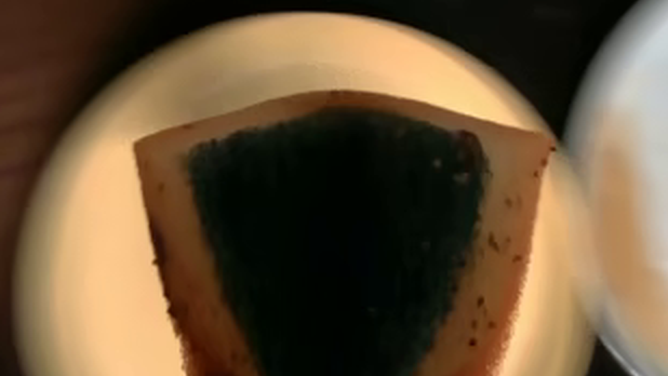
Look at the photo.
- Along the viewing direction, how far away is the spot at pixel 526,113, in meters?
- 0.256 meters.
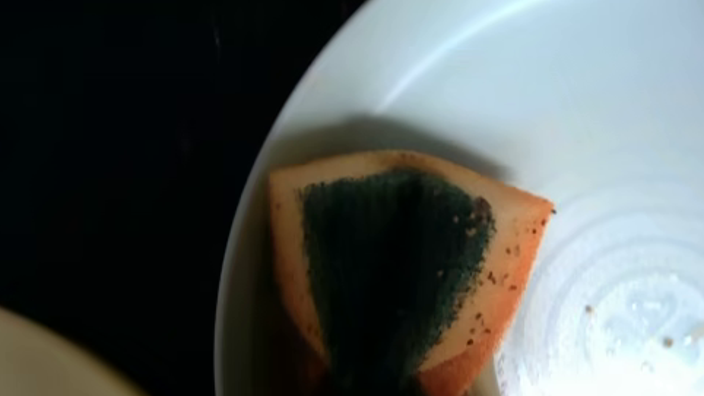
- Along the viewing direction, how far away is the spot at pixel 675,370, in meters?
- 0.107 meters.
